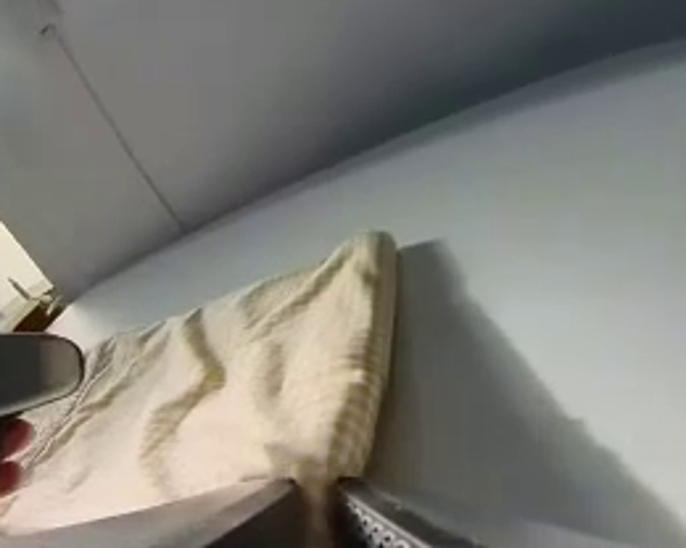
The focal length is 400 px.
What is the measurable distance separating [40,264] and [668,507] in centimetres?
103.3

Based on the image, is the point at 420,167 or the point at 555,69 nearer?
the point at 420,167

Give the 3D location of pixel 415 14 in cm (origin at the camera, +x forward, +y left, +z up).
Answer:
(53.9, -11.1, 39.1)

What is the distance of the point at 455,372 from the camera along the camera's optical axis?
17.5 cm

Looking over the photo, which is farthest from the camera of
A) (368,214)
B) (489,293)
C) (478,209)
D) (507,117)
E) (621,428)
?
(507,117)

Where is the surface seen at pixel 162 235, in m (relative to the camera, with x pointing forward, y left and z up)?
(0.750, 0.360, 0.078)

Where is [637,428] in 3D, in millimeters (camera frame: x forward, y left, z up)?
(114, -101, -52)

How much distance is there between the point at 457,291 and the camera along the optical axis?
22.0cm

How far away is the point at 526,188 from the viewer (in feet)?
0.906

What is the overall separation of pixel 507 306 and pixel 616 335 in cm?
5.5

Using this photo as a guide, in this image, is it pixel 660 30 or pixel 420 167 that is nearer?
pixel 420 167

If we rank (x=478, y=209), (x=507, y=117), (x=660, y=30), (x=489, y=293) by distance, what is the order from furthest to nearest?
(x=660, y=30) → (x=507, y=117) → (x=478, y=209) → (x=489, y=293)

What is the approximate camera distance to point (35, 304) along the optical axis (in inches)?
29.32

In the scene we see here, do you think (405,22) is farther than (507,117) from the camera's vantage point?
Yes

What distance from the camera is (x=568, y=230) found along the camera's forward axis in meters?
0.218

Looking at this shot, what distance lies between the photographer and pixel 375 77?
0.591 m

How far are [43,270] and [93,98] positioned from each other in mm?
416

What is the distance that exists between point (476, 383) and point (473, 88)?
0.567m

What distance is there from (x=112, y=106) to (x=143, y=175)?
13.8 cm

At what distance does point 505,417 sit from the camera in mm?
145

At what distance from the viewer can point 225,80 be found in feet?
1.965

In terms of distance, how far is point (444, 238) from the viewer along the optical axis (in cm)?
27.2

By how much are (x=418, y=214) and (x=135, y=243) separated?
25.77 inches
